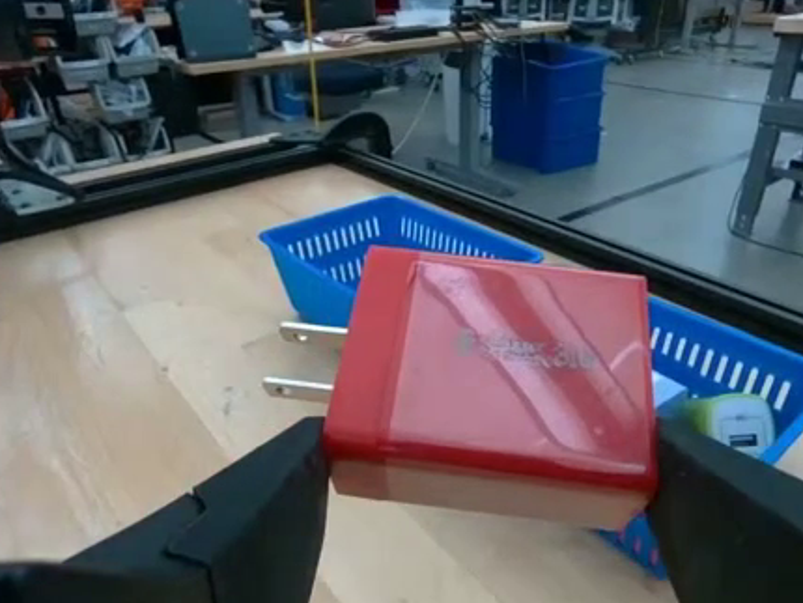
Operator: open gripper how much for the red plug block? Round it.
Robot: 5 centimetres
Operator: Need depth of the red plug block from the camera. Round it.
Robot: 10 centimetres
